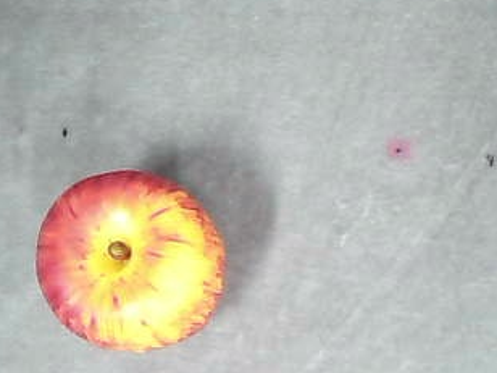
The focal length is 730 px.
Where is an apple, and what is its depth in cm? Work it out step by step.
Location: (129, 252)
Endpoints: (37, 260), (223, 260)
Size in pixels = 223 - 37 = 186 px
Actual size ≈ 7.4 cm
Distance from the camera = focal length × actual size / size in pixels = 730 × 7.4 / 186 = 29.0 cm
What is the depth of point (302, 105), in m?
0.331
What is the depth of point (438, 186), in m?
0.315
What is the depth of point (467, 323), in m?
0.310
